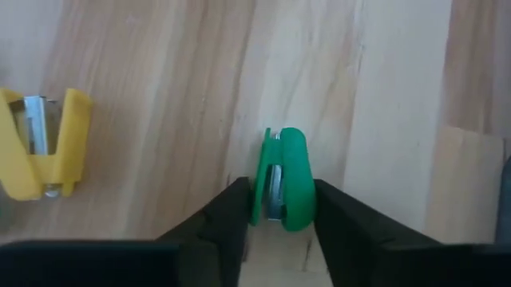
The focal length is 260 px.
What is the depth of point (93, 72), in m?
0.10
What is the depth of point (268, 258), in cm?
10.6
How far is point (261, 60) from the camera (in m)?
0.11
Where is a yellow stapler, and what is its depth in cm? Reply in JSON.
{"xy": [43, 128], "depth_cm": 8.6}
